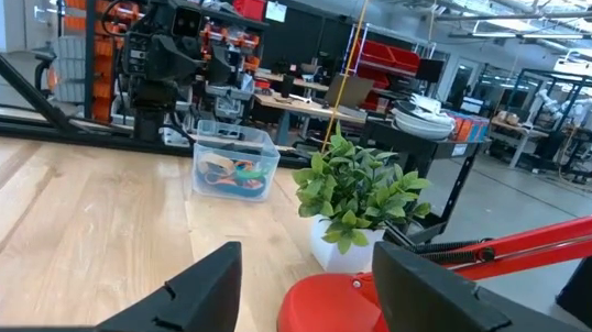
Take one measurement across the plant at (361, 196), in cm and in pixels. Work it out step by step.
Actual size ≈ 10.7 cm
Opposite edges: (314, 154), (388, 221)
Size in the image = sqrt((388 - 314)^2 + (221 - 154)^2) = 100 px
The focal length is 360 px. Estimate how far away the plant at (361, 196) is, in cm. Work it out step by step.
Distance from the camera = focal length * actual size / size in the image = 360 * 10.7 / 100 = 38.5 cm
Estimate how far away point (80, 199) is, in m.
0.47
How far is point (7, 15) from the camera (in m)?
4.18
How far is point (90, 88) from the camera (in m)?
2.26
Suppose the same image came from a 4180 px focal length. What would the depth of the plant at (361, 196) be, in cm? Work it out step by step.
Distance from the camera = focal length * actual size / size in the image = 4180 * 10.7 / 100 = 447.3 cm
